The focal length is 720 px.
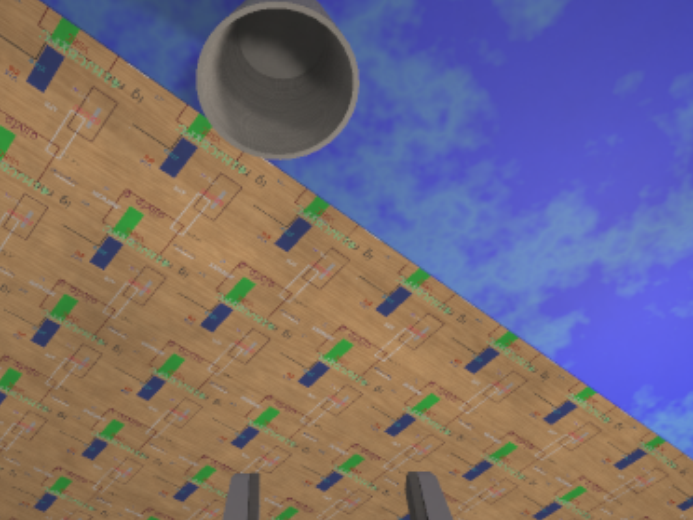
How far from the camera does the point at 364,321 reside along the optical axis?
1486 mm

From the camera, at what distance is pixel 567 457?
1.754m

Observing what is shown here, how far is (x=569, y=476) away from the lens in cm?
179.4

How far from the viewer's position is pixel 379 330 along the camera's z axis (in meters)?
1.502

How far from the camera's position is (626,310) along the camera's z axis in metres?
0.564

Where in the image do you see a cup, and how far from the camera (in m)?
[278,75], 0.440 m

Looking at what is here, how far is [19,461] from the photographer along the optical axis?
168.2 cm

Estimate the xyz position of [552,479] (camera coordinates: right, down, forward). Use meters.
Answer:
(0.507, 0.548, 1.800)

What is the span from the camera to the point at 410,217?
1.662 feet

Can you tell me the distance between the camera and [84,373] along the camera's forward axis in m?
1.532
